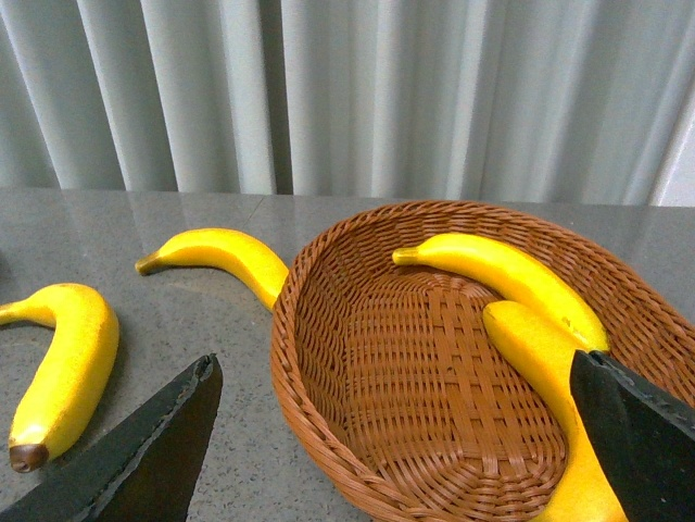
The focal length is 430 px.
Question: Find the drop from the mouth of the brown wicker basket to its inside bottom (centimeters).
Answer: 5.6 centimetres.

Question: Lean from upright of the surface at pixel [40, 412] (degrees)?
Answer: 79°.

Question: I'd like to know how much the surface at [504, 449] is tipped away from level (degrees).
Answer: 3°.

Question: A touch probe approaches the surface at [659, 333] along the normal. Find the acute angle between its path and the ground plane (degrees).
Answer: 18°.

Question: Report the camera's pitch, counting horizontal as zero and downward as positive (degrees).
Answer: 29°.

